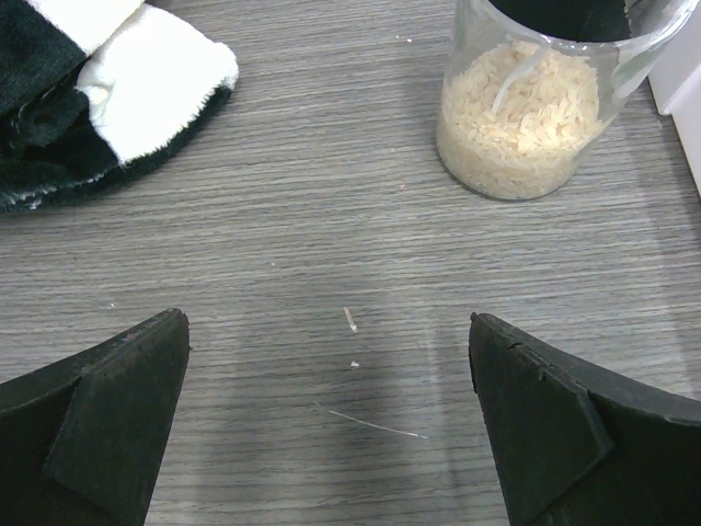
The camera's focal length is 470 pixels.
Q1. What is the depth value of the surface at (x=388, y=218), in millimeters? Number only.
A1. 202

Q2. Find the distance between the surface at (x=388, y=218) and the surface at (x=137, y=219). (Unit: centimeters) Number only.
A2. 11.2

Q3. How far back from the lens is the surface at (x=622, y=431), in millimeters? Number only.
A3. 72

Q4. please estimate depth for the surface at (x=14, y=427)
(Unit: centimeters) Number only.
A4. 6.7

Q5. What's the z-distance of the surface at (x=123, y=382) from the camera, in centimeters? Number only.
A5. 10.1

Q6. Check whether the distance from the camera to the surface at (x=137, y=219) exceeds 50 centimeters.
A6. No

